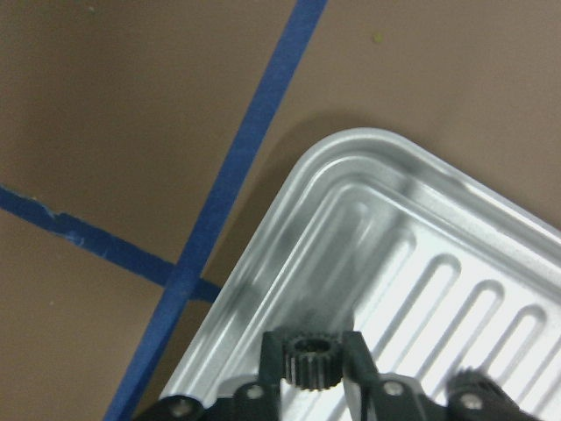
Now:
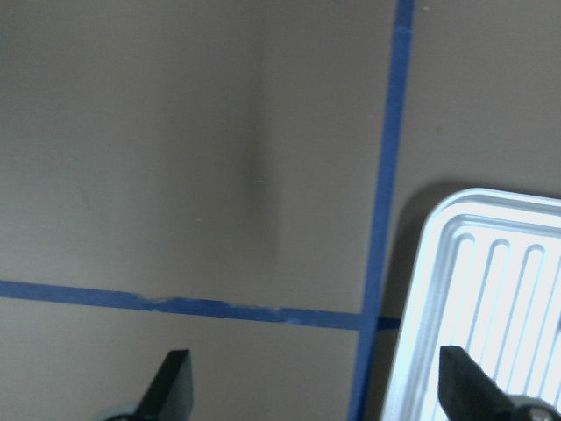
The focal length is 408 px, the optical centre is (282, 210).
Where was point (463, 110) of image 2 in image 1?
[419, 25]
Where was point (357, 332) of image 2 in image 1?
[161, 289]
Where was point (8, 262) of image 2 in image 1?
out of view
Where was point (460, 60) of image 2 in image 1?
out of view
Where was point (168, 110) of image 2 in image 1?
out of view
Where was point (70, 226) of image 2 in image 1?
out of view
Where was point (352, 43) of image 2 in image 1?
out of view
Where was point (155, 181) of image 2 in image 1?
out of view
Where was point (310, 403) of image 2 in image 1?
[62, 365]
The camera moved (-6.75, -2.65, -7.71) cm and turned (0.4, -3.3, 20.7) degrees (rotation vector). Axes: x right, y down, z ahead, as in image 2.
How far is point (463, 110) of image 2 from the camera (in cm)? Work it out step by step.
Same point in image 1: (419, 25)
Lens distortion: small
Corrected for the turn = (419, 25) rotated by (-0.4, 3.3, -20.7) degrees = (369, -16)
Shift in y = -16 − 110 = -126 px
Pixels from centre = -16 − 210 = -226 px
Depth = (focal length × move down − pixels from centre × move ahead) / shift = (408 × (-2.65) − (-226) × (-7.71)) / (-126) = (-1081.2 − 1742.46) / (-126) = -2823.66 / (-126) = 22.4 cm
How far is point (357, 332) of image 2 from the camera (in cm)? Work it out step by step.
Same point in image 1: (161, 289)
Lens distortion: small
Corrected for the turn = (161, 289) rotated by (-0.4, 3.3, -20.7) degrees = (221, 324)
Shift in x = 221 − 357 = -136 px
Pixels from centre = 221 − 282 = -61 px
Depth = (focal length × move right − pixels from centre × move ahead) / shift = (408 × (-6.75) − (-61) × (-7.71)) / (-136) = (-2754 − 470.31) / (-136) = -3224.31 / (-136) = 23.7 cm
